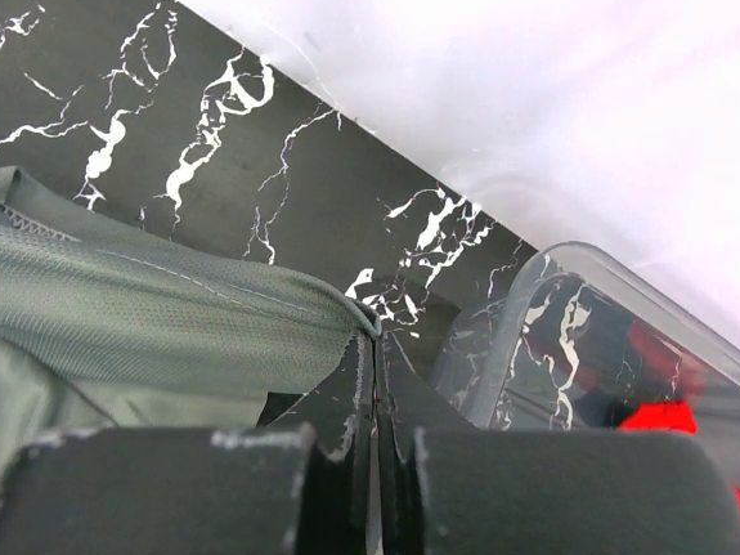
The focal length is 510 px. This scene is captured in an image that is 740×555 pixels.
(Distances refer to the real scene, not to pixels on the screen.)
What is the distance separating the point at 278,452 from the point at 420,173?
277mm

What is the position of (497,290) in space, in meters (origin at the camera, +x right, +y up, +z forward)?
(0.081, -0.008, 0.317)

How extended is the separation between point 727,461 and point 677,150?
0.266 meters

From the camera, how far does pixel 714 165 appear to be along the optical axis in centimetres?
20.5

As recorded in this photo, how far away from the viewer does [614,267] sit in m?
0.232

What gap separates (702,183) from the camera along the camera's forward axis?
0.719ft

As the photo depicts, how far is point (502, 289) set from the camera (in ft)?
1.046

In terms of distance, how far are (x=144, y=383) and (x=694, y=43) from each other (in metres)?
0.242

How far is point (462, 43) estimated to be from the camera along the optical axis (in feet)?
0.665

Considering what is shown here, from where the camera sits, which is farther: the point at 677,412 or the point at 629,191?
the point at 677,412

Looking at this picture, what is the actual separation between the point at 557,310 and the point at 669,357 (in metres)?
0.118

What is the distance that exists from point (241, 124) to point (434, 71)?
9.9cm

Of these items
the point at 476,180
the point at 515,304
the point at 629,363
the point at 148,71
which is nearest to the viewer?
the point at 515,304

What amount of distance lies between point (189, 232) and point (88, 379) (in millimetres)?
77

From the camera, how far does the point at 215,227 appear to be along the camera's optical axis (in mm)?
244

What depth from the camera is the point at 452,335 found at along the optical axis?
296 mm

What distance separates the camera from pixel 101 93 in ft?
0.745

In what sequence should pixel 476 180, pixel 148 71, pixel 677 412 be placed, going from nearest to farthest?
pixel 148 71 < pixel 476 180 < pixel 677 412

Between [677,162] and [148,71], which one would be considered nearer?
[677,162]

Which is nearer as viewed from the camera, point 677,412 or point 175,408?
point 175,408

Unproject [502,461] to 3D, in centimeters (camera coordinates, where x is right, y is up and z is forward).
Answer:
(0.9, -1.2, 3.3)

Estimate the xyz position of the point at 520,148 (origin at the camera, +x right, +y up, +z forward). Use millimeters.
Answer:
(75, 64, 250)

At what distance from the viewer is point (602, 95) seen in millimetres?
197
